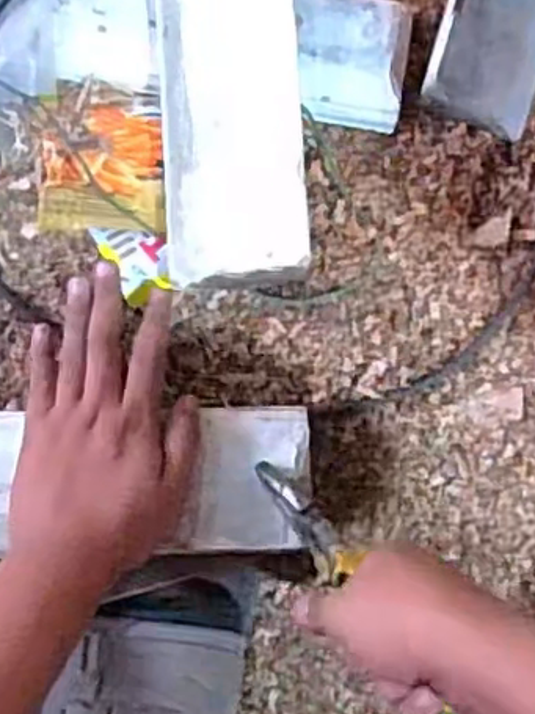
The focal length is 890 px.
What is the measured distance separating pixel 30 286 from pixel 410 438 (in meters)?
0.28

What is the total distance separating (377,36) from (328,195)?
4.42 inches

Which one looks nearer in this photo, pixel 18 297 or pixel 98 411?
pixel 98 411

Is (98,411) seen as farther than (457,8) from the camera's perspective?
No

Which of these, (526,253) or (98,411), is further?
(526,253)

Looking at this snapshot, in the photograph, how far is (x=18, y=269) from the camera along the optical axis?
589 mm

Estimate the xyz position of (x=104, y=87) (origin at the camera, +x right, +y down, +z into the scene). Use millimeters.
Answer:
(-112, -186, 598)

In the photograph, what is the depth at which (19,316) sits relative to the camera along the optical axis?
591mm

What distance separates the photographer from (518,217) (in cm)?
61.1

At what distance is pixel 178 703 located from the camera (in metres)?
0.56

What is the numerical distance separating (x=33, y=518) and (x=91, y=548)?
4.0cm

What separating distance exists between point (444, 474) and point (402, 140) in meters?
0.23

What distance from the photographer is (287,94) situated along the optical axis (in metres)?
0.58

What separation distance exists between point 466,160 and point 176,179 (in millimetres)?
202

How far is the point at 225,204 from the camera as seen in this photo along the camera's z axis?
1.877 feet

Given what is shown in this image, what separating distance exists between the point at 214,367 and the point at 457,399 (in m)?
0.17

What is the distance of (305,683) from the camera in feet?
2.08

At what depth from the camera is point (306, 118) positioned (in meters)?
0.59

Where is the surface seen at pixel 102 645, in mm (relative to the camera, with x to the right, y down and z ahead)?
(-104, 181, 567)

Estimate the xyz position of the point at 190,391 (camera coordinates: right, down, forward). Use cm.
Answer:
(-5.1, 2.3, 59.1)

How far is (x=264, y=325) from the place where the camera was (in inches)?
24.02
